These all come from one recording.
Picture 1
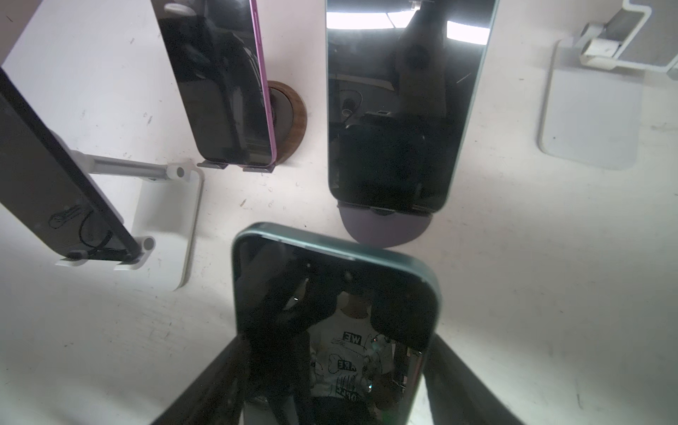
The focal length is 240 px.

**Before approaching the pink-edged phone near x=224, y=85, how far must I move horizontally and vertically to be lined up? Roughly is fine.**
I'd say 84 mm left and 86 mm up.

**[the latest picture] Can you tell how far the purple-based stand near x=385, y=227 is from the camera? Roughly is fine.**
Somewhere near 208 mm.

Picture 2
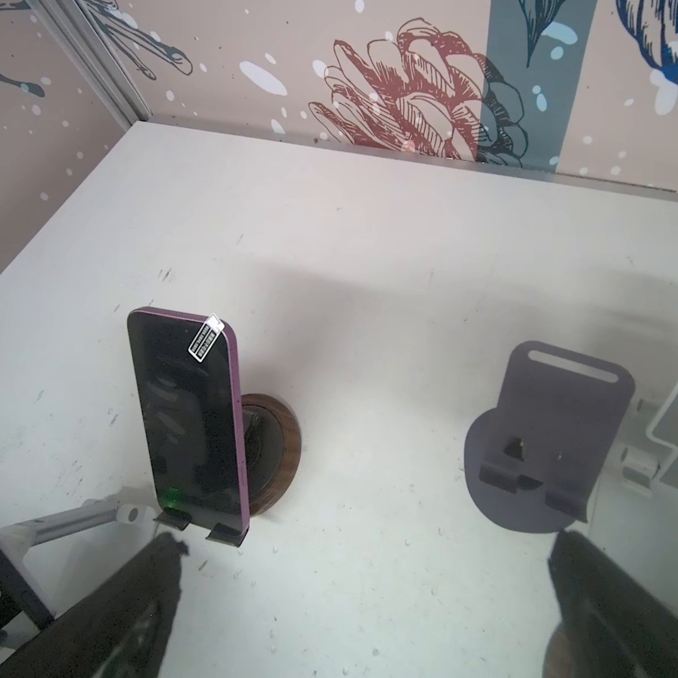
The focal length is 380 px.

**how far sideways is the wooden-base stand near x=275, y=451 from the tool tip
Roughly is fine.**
Probably 76 mm left.

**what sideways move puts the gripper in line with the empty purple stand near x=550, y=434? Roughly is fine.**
It comes to 99 mm right.

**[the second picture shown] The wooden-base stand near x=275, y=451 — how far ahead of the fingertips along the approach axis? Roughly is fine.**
I'd say 169 mm.

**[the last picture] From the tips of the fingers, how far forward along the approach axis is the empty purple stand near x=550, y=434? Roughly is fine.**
Around 103 mm to go.

